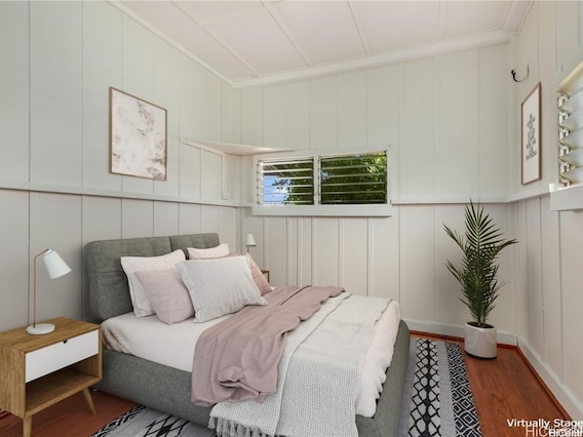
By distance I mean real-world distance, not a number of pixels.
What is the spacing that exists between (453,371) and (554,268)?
1042 mm

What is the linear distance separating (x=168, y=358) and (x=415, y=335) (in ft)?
8.31

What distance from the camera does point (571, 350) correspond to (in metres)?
1.93

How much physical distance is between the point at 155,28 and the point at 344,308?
2.97m

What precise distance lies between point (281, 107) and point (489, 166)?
94.3 inches

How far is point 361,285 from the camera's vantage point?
3614 millimetres

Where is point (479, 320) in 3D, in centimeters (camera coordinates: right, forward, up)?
(165, 285, -90)

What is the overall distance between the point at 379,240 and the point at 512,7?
2322mm

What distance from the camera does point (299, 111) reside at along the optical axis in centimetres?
393

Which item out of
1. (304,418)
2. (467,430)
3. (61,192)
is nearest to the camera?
(304,418)

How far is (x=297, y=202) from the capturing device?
3.99 m

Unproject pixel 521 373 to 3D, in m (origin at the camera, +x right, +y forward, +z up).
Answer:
(1.77, 2.51, -1.20)

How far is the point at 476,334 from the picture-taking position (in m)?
2.77

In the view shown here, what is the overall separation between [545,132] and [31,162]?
3.51 meters

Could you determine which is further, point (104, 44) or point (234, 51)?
point (234, 51)

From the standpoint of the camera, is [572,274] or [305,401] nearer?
[305,401]

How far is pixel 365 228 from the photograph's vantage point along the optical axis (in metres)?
3.61

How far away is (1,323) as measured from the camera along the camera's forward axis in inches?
71.8

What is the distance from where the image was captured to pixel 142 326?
200cm

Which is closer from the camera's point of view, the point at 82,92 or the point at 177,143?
the point at 82,92

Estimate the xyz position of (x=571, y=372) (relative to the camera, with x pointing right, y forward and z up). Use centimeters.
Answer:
(163, 191, -90)

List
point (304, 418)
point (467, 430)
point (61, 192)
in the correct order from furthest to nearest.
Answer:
point (61, 192) > point (467, 430) > point (304, 418)

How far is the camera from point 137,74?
274 cm
